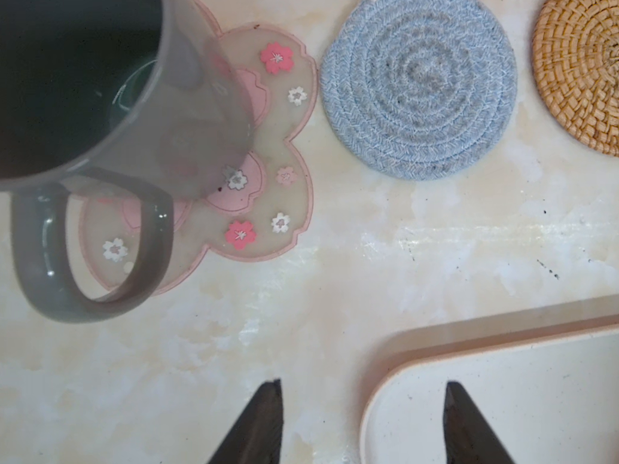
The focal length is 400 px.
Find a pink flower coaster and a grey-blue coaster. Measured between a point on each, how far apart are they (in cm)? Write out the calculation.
Pink flower coaster: at (248, 222), depth ≈ 21.1 cm
Grey-blue coaster: at (420, 72), depth ≈ 22.0 cm
Gap in the image plane ≈ 11.9 cm
Depth gap = 22.0 - 21.1 = 0.9 cm
Straight-line distance = √(gap in the image plane² + depth gap²) = √(11.9² + 0.9²) = 11.9 cm
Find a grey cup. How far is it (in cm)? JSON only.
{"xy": [37, 70], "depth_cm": 15.6}
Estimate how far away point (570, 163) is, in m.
0.225
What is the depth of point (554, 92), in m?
0.222
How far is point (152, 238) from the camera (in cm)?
17.1
